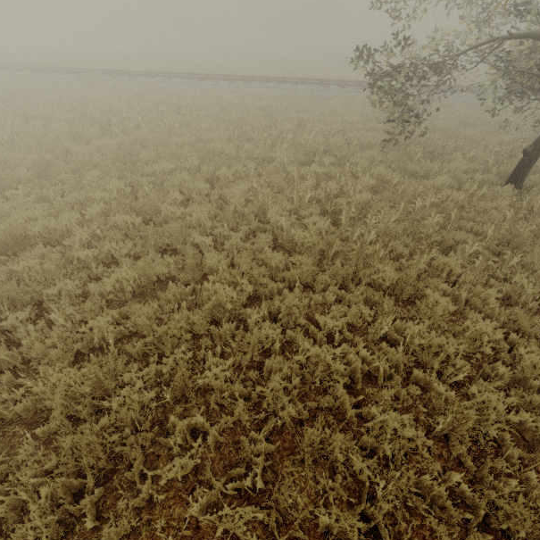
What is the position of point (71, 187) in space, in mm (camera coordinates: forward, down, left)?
(7927, -2310, 5573)

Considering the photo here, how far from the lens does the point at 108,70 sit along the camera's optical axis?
20901 mm

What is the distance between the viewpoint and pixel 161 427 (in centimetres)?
368

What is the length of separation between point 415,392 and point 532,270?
3858 mm

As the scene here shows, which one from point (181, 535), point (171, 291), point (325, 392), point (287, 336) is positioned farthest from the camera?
point (171, 291)

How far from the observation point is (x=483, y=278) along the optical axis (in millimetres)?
5459

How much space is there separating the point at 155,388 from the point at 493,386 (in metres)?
4.62

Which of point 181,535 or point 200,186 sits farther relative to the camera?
point 200,186

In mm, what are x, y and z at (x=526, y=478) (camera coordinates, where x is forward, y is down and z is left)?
(3382, 2421, -2969)

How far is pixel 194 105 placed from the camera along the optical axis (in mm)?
14486

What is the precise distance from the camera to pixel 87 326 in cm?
429

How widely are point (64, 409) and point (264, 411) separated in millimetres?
2373

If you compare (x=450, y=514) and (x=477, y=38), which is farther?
(x=477, y=38)

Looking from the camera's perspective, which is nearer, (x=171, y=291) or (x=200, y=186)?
(x=171, y=291)

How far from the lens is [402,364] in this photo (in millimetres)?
4085

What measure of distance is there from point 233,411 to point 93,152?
10.2 m

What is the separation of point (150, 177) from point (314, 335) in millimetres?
6856

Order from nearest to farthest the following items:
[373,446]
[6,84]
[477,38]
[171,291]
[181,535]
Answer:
[181,535], [373,446], [171,291], [477,38], [6,84]

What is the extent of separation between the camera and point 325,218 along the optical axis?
6.74 meters

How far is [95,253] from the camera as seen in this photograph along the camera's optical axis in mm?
5708

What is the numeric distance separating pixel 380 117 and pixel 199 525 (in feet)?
56.2
